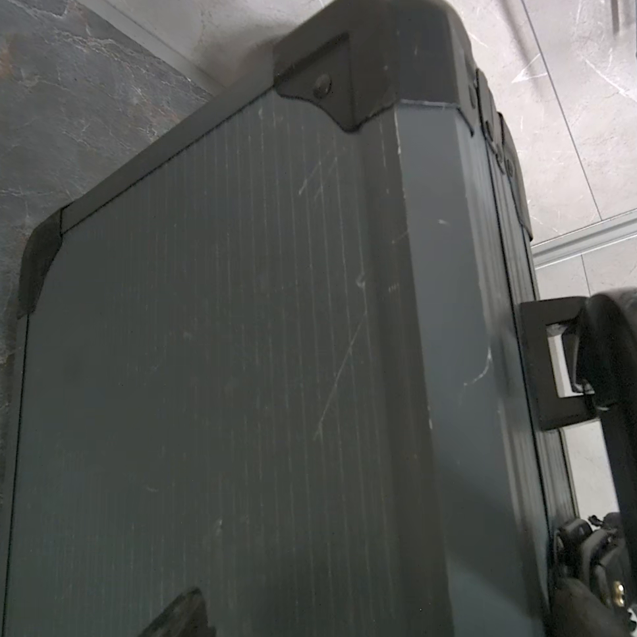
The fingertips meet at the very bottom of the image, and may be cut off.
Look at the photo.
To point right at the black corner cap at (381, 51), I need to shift 0.1 inches right and 4.1 inches up.
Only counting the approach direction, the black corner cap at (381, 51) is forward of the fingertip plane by 3.0 inches.
